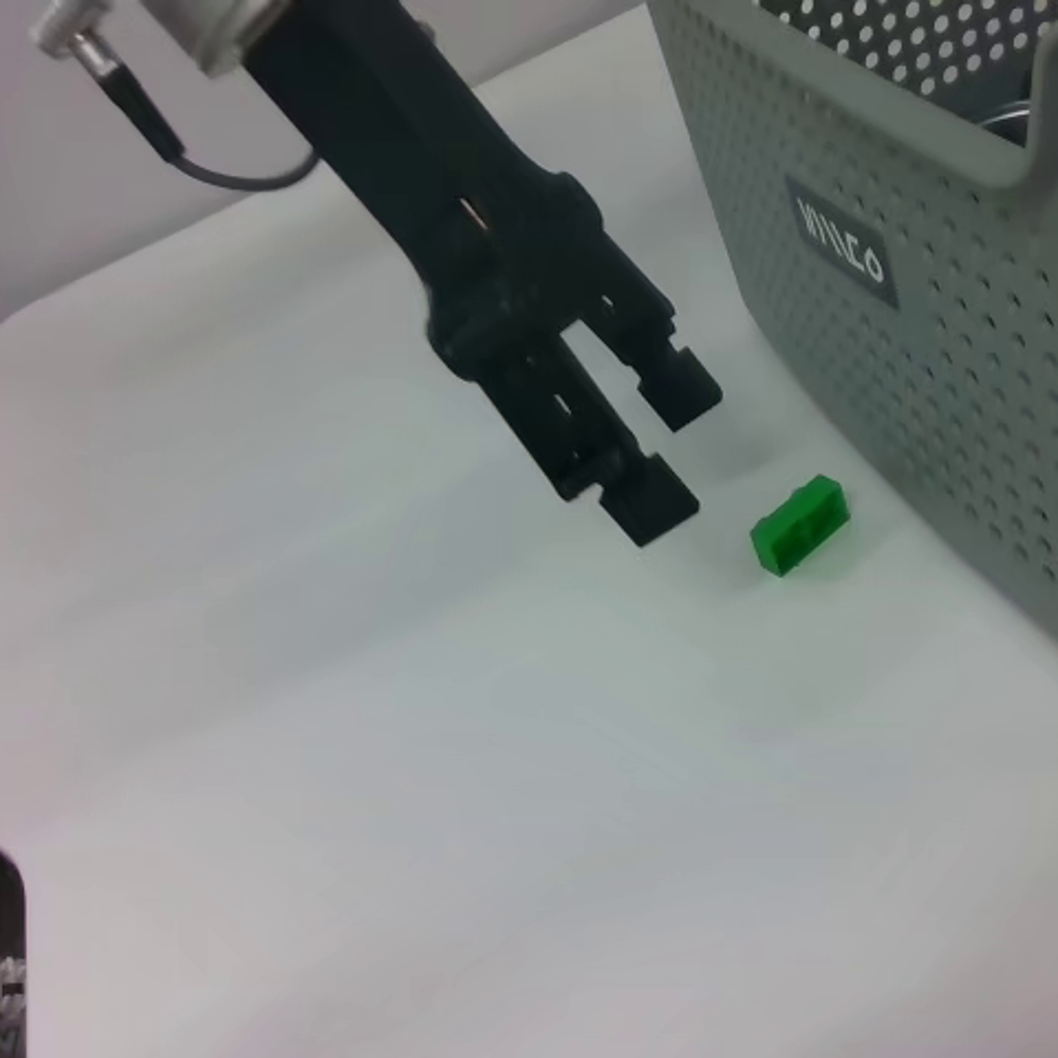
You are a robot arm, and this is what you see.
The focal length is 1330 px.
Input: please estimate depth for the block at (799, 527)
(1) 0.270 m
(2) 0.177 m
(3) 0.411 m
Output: (3) 0.411 m
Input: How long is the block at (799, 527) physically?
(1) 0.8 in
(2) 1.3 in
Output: (2) 1.3 in
